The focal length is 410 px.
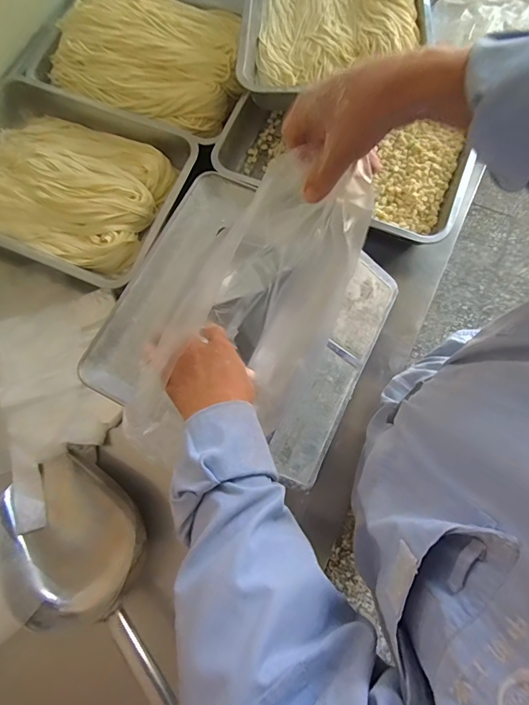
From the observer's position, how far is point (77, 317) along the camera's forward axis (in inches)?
25.62

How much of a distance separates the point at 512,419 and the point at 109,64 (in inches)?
30.89

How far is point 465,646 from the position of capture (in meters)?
0.18

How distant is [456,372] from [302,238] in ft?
0.61

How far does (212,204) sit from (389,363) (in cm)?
35.2

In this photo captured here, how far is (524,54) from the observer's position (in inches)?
9.08

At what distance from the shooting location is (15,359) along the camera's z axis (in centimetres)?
64.0

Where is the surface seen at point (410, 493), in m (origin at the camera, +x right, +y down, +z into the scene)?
(0.100, 0.096, 0.281)

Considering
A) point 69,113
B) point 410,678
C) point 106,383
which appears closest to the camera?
point 410,678

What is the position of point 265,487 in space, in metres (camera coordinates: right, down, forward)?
(0.001, 0.102, 0.312)

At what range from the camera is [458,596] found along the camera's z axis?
0.20m

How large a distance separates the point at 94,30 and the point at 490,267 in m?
1.36

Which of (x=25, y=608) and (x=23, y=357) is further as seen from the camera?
(x=23, y=357)

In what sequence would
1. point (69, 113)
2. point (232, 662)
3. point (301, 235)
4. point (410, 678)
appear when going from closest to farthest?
point (410, 678)
point (232, 662)
point (301, 235)
point (69, 113)

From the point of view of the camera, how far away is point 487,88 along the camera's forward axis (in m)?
0.24

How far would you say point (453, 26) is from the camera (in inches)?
26.64

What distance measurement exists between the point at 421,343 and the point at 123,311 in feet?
3.76

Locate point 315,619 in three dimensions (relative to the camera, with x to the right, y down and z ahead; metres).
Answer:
(0.033, 0.168, 0.263)

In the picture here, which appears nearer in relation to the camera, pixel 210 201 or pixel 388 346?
pixel 210 201

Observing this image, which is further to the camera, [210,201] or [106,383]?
[210,201]

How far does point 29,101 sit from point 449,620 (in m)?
0.90

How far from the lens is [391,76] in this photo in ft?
0.85

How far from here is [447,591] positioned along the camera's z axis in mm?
206
